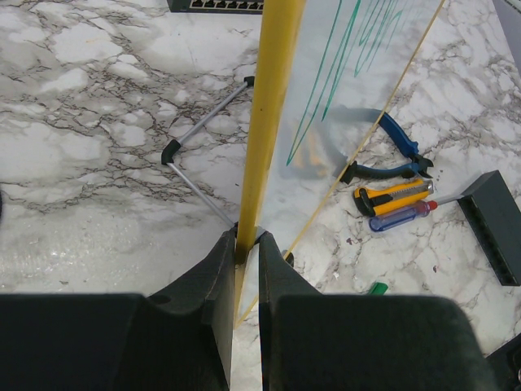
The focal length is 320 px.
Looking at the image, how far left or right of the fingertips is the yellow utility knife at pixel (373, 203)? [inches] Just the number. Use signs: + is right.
+5.6
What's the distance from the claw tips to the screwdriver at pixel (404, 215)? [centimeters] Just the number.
32.8
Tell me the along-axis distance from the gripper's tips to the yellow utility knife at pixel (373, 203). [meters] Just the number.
0.166
